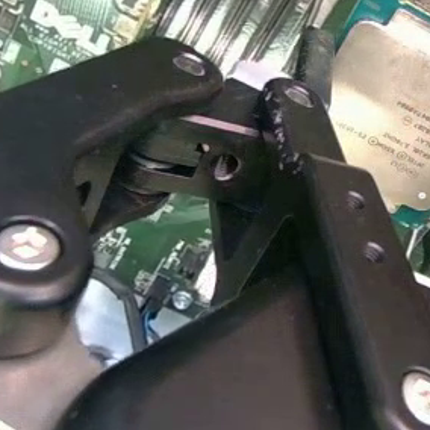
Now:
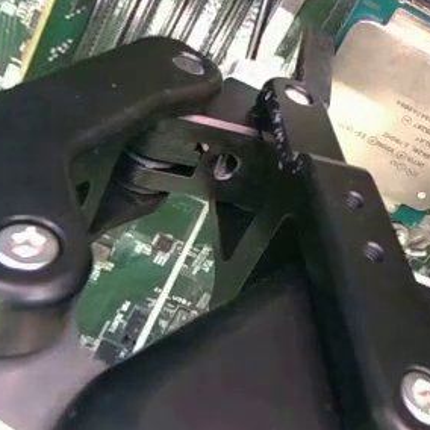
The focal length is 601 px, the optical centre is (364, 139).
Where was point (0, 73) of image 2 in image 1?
[93, 41]
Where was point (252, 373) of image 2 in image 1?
on the gripper
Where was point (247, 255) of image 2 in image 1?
on the gripper
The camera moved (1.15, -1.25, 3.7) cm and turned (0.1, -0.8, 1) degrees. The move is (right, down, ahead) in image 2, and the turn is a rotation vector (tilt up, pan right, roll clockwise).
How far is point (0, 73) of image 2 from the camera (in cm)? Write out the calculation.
In image 1: (93, 41)
Lens distortion: small
Corrected for the turn = (93, 41) rotated by (-0.1, 0.8, -1) degrees = (101, 47)
Shift in x = 101 − 0 = 101 px
Pixels from centre = 101 − 364 = -263 px
Depth = (focal length × move right − pixels from centre × move ahead) ÷ shift = (601 × 1.15 − (-263) × 3.7) ÷ 101 = (691.15 − (-973.1)) ÷ 101 = 1664.25 ÷ 101 = 16.5 cm
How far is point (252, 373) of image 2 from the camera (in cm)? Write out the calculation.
In image 1: it moves with the camera, so can't triangulate
Estimated depth ≈ 6.2 cm
